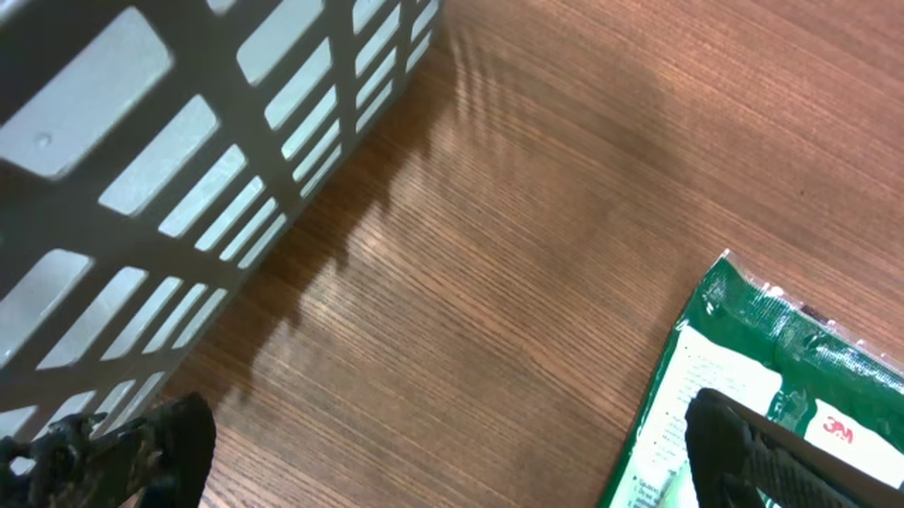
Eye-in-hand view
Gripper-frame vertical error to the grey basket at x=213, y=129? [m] Move the gripper 0.05 m up.
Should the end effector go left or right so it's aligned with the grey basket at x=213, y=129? The grey basket at x=213, y=129? left.
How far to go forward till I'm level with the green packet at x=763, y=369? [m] 0.11 m in the pointing direction.
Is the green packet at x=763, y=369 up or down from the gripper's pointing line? Go down.
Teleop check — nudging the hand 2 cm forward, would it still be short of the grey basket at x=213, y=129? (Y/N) Y
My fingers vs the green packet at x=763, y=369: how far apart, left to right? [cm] About 15 cm to the right, I think.
